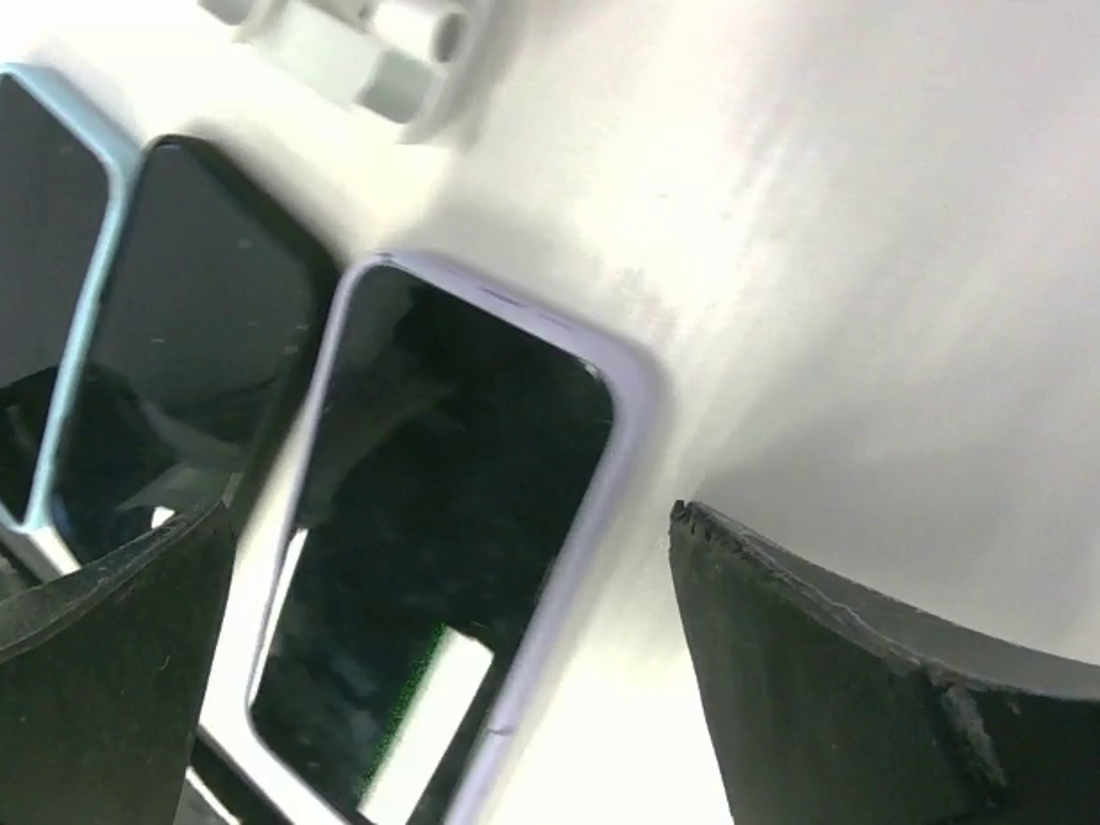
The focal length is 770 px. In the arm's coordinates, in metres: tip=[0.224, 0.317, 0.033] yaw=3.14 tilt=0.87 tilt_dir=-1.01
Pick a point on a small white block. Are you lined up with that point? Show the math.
Small white block: pixel (368, 54)
Going straight down, the gripper lands at: (499, 495)
Gap right in the picture ≈ -0.029 m
Gap up in the picture ≈ 0.092 m
Picture right, in the arm's axes = (cos(yaw), sin(yaw)) = (cos(3.14), sin(3.14)) = (-1.000, 0.002)
Picture up, in the arm's axes = (-sin(yaw), cos(yaw)) = (-0.002, -1.000)
Move = gap right × picture right + gap up × picture up = -0.029 × (-1.000, 0.002) + 0.092 × (-0.002, -1.000) = (0.029, -0.092) m
Target = tip + move = (0.224, 0.317) + (0.029, -0.092) = (0.253, 0.225) m
Length of the move = √(0.029² + (-0.092)²) = 0.096 m
Lined up (within 0.02 m)? 0.096 ≥ 0.02, so no
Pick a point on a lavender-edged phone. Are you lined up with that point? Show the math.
Lavender-edged phone: pixel (438, 538)
Going straight down, the gripper lands at: (499, 495)
Gap right in the picture ≈ -0.017 m
Gap up in the picture ≈ -0.013 m
Picture right, in the arm's axes = (cos(yaw), sin(yaw)) = (cos(3.14), sin(3.14)) = (-1.000, 0.002)
Picture up, in the arm's axes = (-sin(yaw), cos(yaw)) = (-0.002, -1.000)
Move = gap right × picture right + gap up × picture up = -0.017 × (-1.000, 0.002) + (-0.013) × (-0.002, -1.000) = (0.017, 0.013) m
Target = tip + move = (0.224, 0.317) + (0.017, 0.013) = (0.241, 0.330) m
Length of the move = √(0.017² + 0.013²) = 0.021 m
Lined up (within 0.02 m)? 0.021 ≥ 0.02, so no
